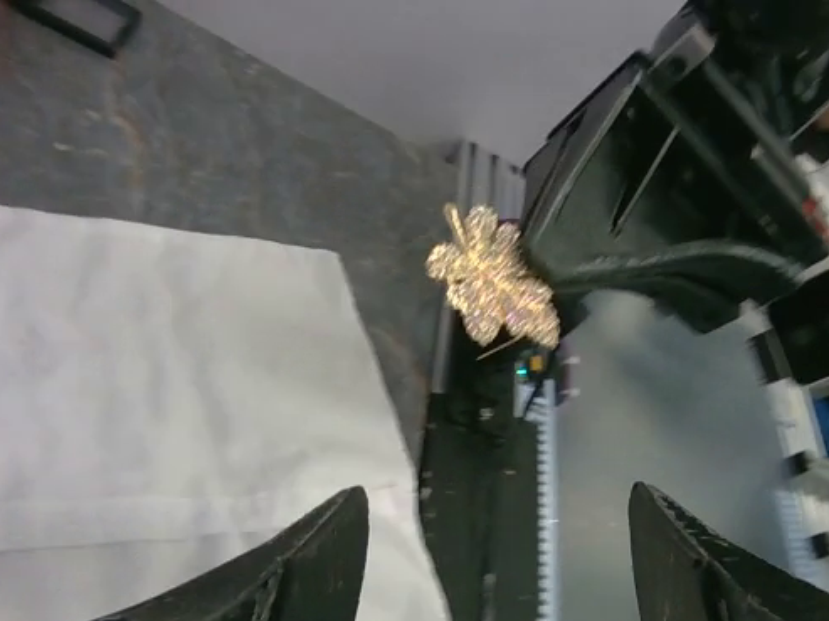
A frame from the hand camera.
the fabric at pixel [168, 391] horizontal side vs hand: left
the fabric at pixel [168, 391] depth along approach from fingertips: 212 millimeters
